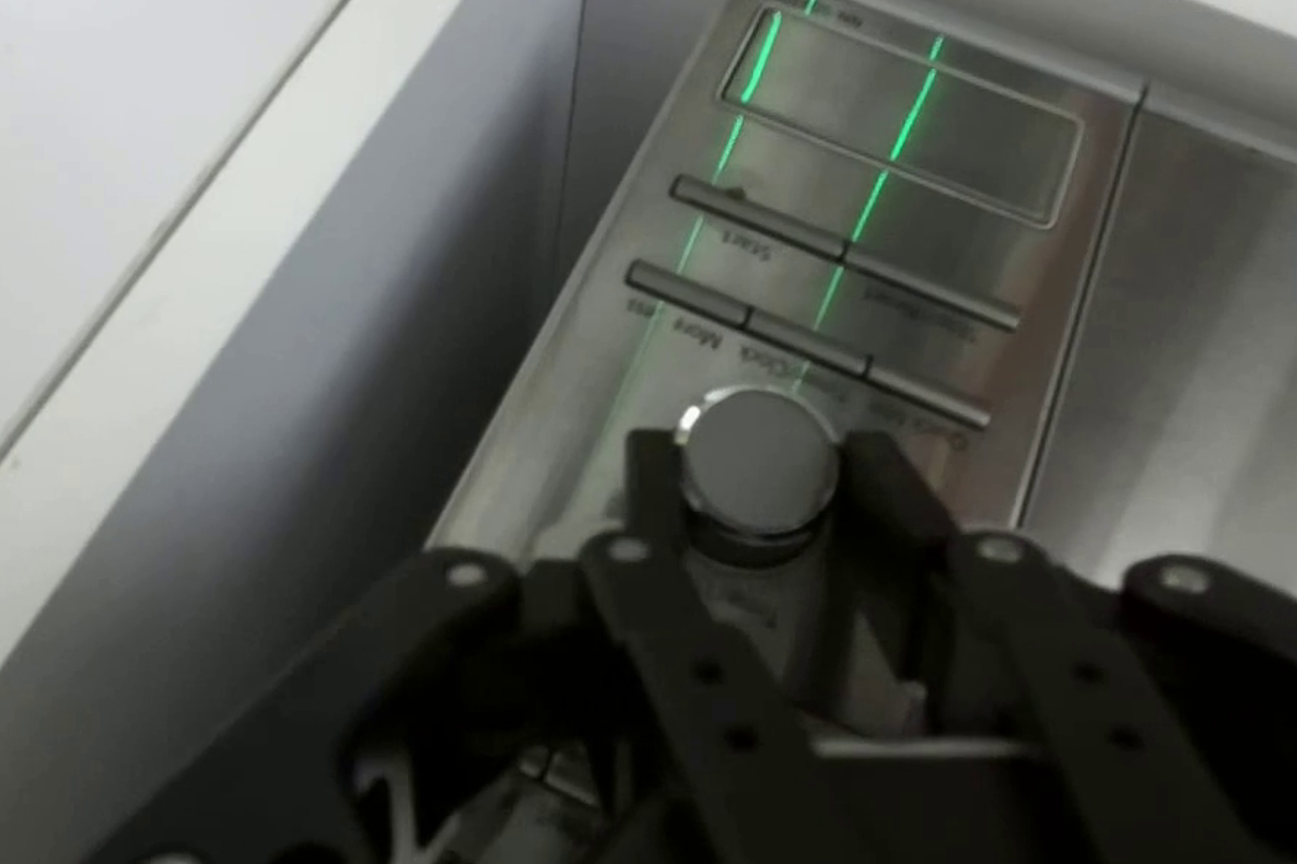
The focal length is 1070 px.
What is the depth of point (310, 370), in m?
0.214
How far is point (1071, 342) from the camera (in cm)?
20.0
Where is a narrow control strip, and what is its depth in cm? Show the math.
Location: (695, 190)
Endpoints: (673, 184), (1018, 324)
Apparent size = sqrt((1018 - 673)**2 + (324 - 184)**2) = 372 px
Actual size ~ 7.0 cm
Depth = focal length * actual size / apparent size = 1070 * 7.0 / 372 = 20.1 cm
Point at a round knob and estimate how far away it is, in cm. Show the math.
Location: (759, 451)
Endpoints: (750, 387), (772, 564)
Apparent size = sqrt((772 - 750)**2 + (564 - 387)**2) = 178 px
Actual size ~ 2.9 cm
Depth = focal length * actual size / apparent size = 1070 * 2.9 / 178 = 17.4 cm
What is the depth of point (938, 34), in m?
0.232
